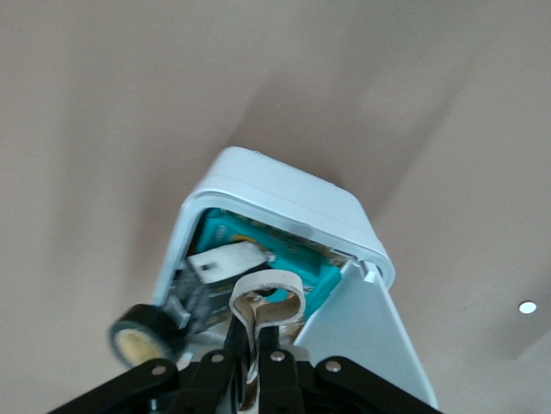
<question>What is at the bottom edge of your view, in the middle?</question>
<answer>Black gripper fingers with screws</answer>
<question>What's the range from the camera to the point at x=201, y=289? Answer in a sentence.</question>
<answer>It's roughly 20.4cm from the lens.</answer>
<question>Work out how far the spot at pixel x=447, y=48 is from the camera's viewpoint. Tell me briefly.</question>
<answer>Around 26.1cm.</answer>
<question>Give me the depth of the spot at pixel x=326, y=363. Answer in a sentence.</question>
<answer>It's roughly 11.0cm from the lens.</answer>
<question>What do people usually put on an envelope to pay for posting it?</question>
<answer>A postage stamp</answer>
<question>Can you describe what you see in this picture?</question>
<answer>A white bin with its flap open, holding teal and other mixed items, sits against a plain beige surface, with black gripper parts and a looped pale strip in front of it.</answer>
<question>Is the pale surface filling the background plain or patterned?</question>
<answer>It looks plain, with only soft shadows across it.</answer>
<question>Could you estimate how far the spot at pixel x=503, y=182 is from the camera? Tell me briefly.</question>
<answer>Maybe 31.1cm.</answer>
